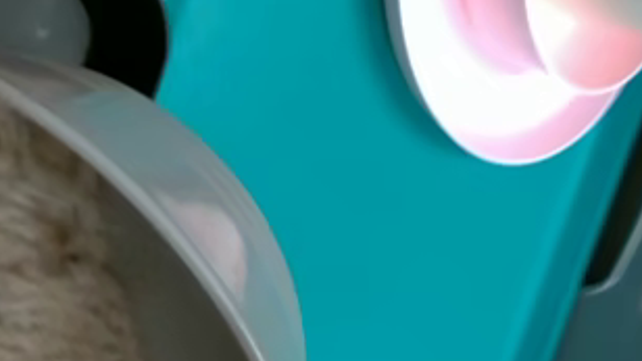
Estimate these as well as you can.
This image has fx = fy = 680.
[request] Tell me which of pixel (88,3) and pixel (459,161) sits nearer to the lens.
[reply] pixel (88,3)
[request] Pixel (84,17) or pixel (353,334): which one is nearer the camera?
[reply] pixel (84,17)
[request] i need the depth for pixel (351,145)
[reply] about 30 cm
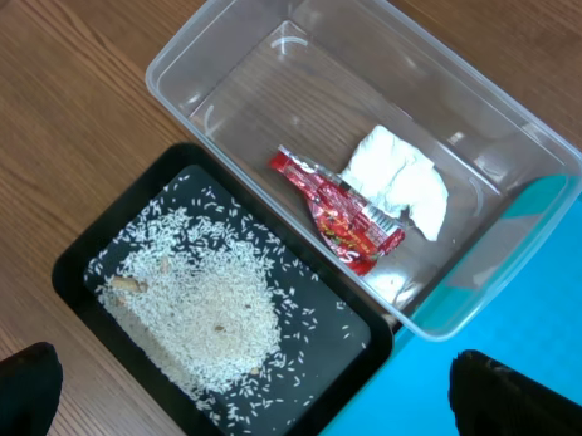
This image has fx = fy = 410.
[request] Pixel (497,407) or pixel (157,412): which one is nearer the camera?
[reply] pixel (497,407)
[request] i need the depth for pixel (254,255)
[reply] about 40 cm
